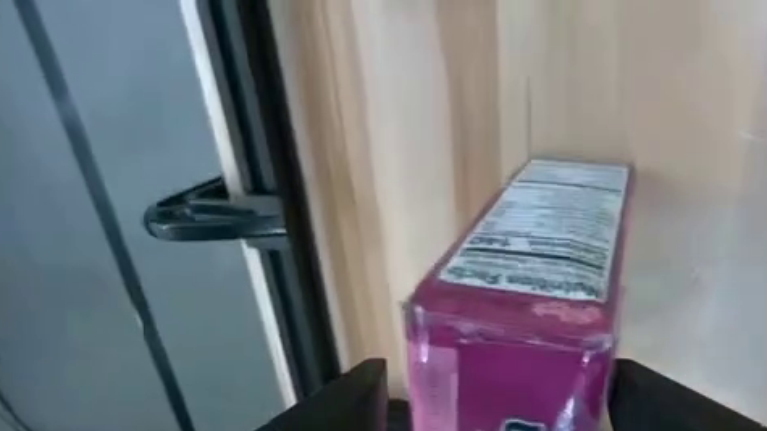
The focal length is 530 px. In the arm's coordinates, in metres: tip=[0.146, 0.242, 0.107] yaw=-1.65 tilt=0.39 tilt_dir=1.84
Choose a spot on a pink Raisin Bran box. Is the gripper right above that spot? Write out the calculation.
Pink Raisin Bran box: pixel (522, 378)
Where the gripper would land: (505, 384)
Offset right in the image ≈ 0.007 m
Offset up in the image ≈ 0.014 m
Image right, in the arm's axes = (cos(yaw), sin(yaw)) = (cos(-1.65), sin(-1.65)) = (-0.079, -0.997)
Image up, in the arm's axes = (-sin(yaw), cos(yaw)) = (0.997, -0.079)
Move = offset right × image right + offset up × image up = 0.007 × (-0.079, -0.997) + 0.014 × (0.997, -0.079) = (0.013, -0.008) m
Goal = tip + move = (0.146, 0.242) + (0.013, -0.008) = (0.159, 0.234) m
Distance to move = √(0.013² + (-0.008)²) = 0.015 m
Lined up (within 0.02 m)? 0.015 < 0.02, so yes
